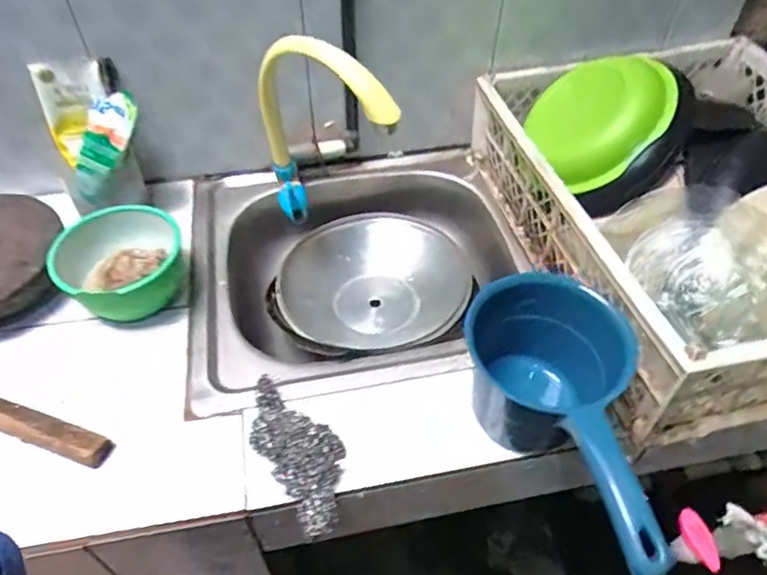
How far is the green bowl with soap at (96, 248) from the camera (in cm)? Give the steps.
Edge pixels: (46, 264), (184, 264)
Physical size ≈ 15.5 cm
Size in the image = 184 - 46 = 138 px
Focal length ≈ 580 px
Depth = focal length × physical size / size in the image = 580 × 15.5 / 138 = 65.1 cm
